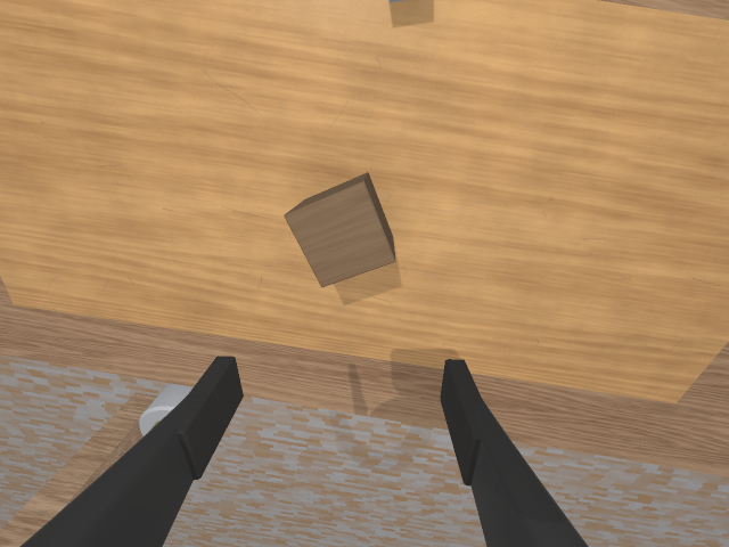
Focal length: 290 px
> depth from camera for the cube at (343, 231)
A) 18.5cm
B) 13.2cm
A) 18.5cm
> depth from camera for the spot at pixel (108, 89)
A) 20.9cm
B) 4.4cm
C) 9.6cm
A) 20.9cm
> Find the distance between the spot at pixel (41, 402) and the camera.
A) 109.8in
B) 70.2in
B) 70.2in
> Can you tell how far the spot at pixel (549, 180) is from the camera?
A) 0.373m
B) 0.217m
B) 0.217m
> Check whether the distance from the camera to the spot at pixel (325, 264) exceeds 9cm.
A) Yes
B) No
A) Yes
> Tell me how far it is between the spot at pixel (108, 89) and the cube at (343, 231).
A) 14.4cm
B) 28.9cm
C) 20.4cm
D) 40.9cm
C) 20.4cm
